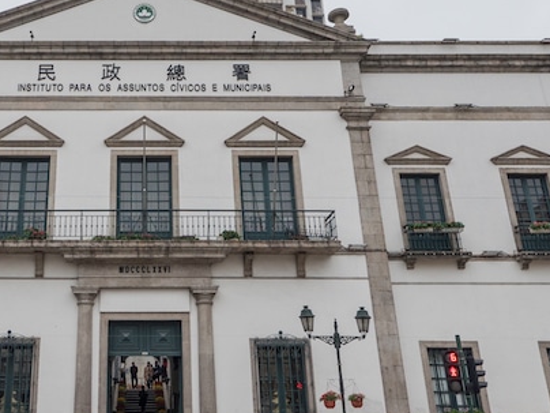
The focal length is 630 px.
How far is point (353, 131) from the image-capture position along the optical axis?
21.3 meters

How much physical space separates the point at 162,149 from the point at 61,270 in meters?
5.01

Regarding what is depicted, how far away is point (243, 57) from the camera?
21617 mm

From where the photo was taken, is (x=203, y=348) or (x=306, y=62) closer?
(x=203, y=348)

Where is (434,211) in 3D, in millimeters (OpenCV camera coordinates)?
(4784, 161, 21270)

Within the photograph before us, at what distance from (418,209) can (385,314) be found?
3841mm

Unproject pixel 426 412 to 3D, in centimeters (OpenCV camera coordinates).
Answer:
(397, 565, 1864)

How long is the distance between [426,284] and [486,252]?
6.90 feet

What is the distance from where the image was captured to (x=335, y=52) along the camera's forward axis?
72.6 ft

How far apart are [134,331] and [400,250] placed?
8.40m

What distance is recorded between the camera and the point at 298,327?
18543mm

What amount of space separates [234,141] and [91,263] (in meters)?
6.03

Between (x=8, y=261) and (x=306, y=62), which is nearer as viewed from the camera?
(x=8, y=261)

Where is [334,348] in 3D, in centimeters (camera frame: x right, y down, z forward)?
(151, 397, 1847)

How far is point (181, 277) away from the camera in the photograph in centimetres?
1831

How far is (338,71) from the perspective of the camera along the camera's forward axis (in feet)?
72.3

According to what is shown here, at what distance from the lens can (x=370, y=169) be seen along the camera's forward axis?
2079 cm

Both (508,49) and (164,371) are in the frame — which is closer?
(164,371)

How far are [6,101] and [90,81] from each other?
9.44 feet

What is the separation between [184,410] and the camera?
17294mm

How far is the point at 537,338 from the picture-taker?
2000 cm
